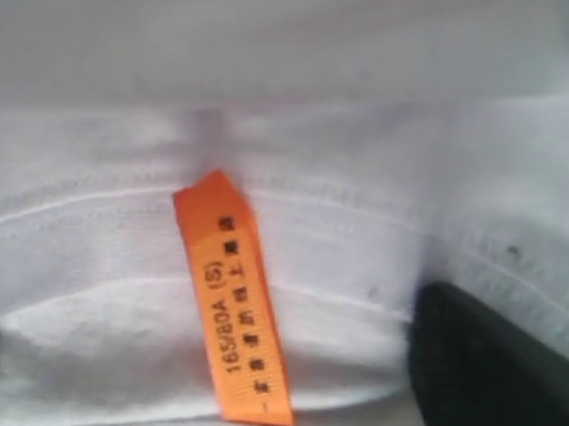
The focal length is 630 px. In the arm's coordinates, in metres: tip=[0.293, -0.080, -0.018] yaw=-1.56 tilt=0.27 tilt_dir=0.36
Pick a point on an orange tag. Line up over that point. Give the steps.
Orange tag: pixel (215, 219)
Spot straight below the gripper: (202, 322)
Offset right in the image ≈ 0.002 m
Offset up in the image ≈ 0.022 m
Image right, in the arm's axes = (cos(yaw), sin(yaw)) = (cos(-1.56), sin(-1.56)) = (0.011, -1.000)
Image up, in the arm's axes = (-sin(yaw), cos(yaw)) = (1.000, 0.011)
Move = offset right × image right + offset up × image up = 0.002 × (0.011, -1.000) + 0.022 × (1.000, 0.011) = (0.022, -0.002) m
Goal = tip + move = (0.293, -0.080) + (0.022, -0.002) = (0.315, -0.082) m
Distance to move = √(0.022² + (-0.002)²) = 0.022 m
Lined up before moving (within 0.02 m)? 0.022 ≥ 0.02, so no
